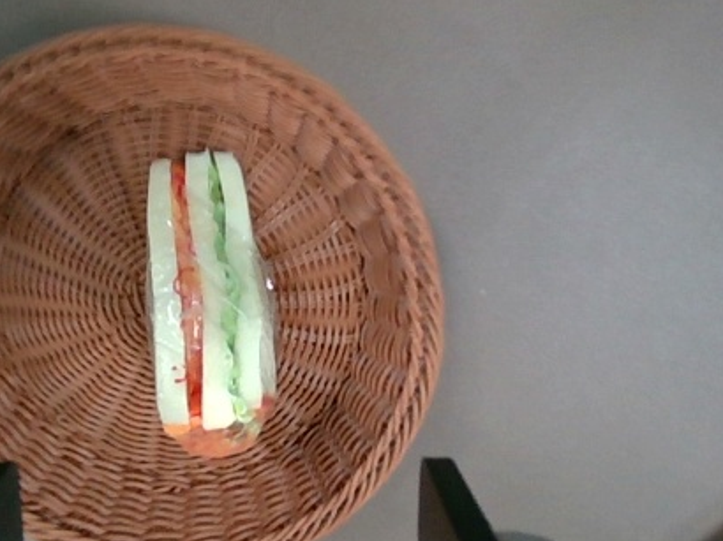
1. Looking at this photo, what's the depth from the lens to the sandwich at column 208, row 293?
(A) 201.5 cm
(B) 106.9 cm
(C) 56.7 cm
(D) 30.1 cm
D
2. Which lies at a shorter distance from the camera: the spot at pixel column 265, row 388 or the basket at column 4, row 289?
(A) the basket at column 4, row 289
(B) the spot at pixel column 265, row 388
B
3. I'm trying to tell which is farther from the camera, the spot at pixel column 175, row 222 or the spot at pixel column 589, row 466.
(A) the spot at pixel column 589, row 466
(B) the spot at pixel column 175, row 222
A
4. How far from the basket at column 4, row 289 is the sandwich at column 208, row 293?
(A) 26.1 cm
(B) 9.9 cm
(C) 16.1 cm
C
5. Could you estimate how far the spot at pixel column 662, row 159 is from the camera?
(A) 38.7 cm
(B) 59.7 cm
A
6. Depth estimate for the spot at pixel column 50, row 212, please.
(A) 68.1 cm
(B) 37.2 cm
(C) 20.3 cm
B
